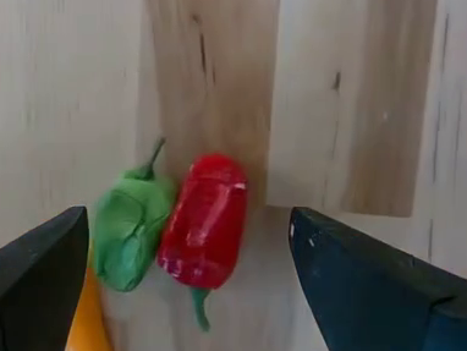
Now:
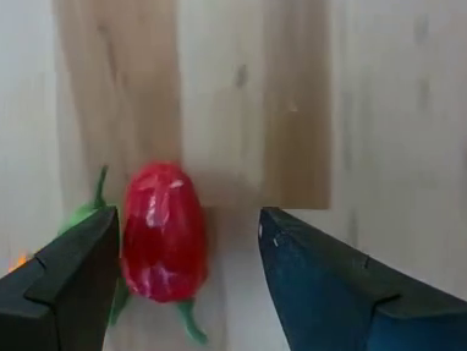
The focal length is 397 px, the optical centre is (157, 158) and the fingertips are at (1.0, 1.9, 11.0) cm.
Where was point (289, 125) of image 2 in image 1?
[378, 132]
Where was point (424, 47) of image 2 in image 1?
out of view
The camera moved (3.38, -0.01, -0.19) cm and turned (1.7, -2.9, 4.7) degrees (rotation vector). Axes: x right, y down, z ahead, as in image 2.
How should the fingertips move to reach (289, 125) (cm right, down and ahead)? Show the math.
Match in image 1: (378, 132)
Lens distortion: small
Corrected for the turn = (378, 132) rotated by (-1.7, 2.9, -4.7) degrees = (402, 124)
Shift in x = 402 - 289 = 113 px
Pixels from centre = 402 - 157 = 245 px
Depth = (focal length * move right - pixels from centre * move ahead) / shift = (397 * 3.38 - 245 * (-0.19)) / 113 = (1341.86 - (-46.55)) / 113 = 1388.41 / 113 = 12.3 cm
Right of the camera = (x - centre x) * depth / focal length = (289 - 157) * 12.3 / 397 = 4.1 cm
Down from the camera = (y - centre y) * depth / focal length = (125 - 158) * 12.3 / 397 = -1.0 cm
Offset = (right, down, depth) - fingertips = (4.1, -1.0, 12.3) - (1.0, 1.9, 11.0) = (3.1, -2.9, 1.3) cm
Would closing now pinch that exact spot? no
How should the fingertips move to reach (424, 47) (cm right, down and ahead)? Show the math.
Match in image 1: out of view, so can't triangulate
Depth by eye ~ 10.9 cm
Right of the camera = (x - centre x) * depth / focal length = (424 - 157) * 10.9 / 397 = 7.3 cm
Down from the camera = (y - centre y) * depth / focal length = (47 - 158) * 10.9 / 397 = -3.0 cm
Offset = (right, down, depth) - fingertips = (7.3, -3.0, 10.9) - (1.0, 1.9, 11.0) = (6.3, -4.9, -0.1) cm
Would closing now pinch that exact spot? no
